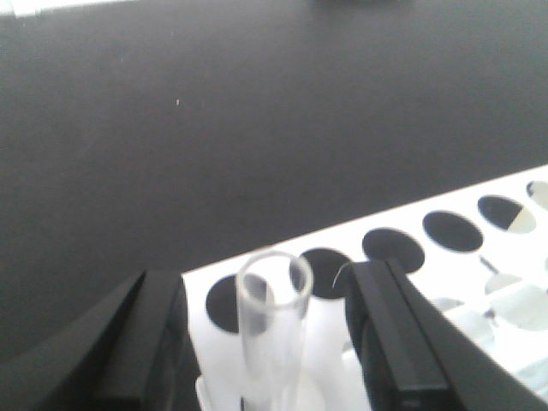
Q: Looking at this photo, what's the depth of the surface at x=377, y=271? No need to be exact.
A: 10 cm
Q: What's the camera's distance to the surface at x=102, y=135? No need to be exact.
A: 37 cm
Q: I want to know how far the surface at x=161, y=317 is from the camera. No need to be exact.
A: 9 cm
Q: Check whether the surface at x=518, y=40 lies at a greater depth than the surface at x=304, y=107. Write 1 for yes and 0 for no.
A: 1
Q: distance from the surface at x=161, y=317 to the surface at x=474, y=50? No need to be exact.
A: 55 cm
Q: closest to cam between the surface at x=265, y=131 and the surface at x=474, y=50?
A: the surface at x=265, y=131
